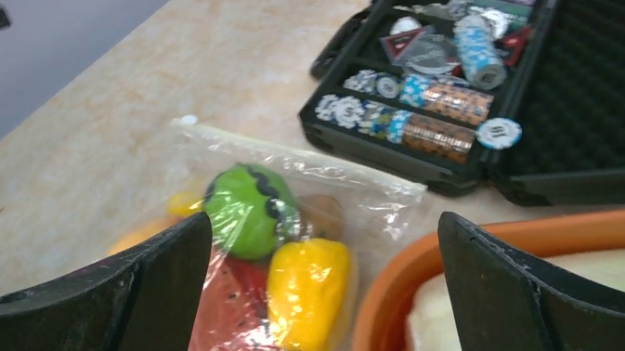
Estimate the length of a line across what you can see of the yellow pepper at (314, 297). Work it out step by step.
True size ≈ 6.8 cm
Opposite edges: (268, 291), (353, 302)
Size in the image = √((353 - 268)² + (302 - 291)²) = 86 px
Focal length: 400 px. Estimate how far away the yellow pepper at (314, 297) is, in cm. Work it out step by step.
Distance = focal length · true size / size in the image = 400 · 6.8 / 86 = 31.6 cm
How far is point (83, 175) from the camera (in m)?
0.522
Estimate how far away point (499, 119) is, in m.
0.408
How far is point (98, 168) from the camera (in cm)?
52.6
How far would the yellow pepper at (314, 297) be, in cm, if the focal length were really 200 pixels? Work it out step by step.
Distance = focal length · true size / size in the image = 200 · 6.8 / 86 = 15.8 cm
